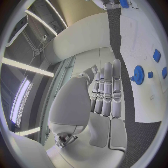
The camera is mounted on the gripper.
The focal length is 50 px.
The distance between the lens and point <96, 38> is 85 cm.
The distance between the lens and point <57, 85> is 184 cm.
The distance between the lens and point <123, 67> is 25 cm.
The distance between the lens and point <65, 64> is 219 cm.
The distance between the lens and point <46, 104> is 138 cm.
